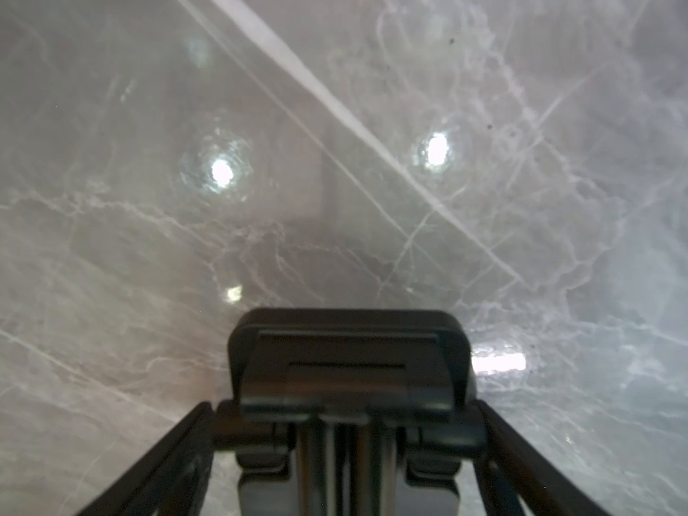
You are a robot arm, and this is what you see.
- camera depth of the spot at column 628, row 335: 0.09 m.
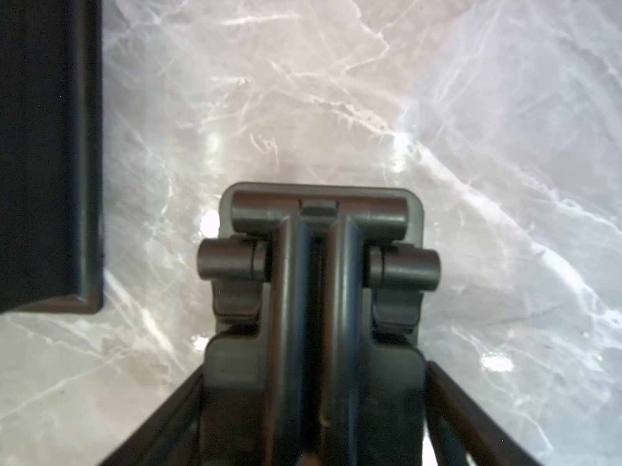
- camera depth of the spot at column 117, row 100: 0.10 m.
